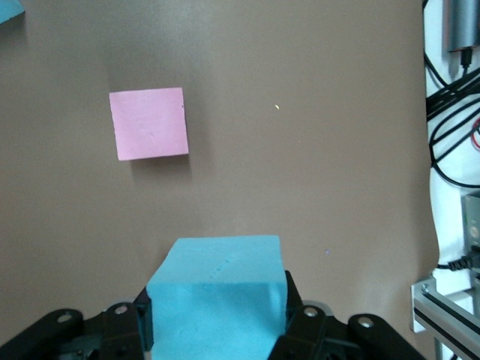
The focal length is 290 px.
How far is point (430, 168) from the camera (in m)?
0.40
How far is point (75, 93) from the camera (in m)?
0.29
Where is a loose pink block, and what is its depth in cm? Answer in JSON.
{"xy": [149, 123], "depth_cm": 25.7}
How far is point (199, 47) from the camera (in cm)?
30.9
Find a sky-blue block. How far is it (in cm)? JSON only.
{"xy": [217, 289], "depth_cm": 11.8}
